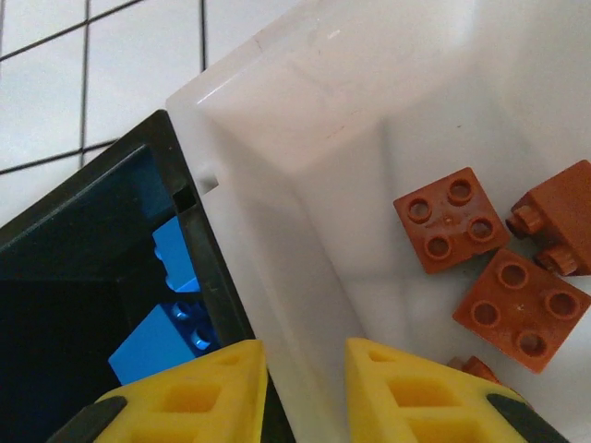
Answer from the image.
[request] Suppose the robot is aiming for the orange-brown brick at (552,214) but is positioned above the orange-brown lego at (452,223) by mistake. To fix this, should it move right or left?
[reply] Right
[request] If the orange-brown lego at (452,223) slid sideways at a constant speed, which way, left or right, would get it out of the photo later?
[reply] Left
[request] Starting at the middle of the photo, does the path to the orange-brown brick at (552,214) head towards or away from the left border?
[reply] Away from
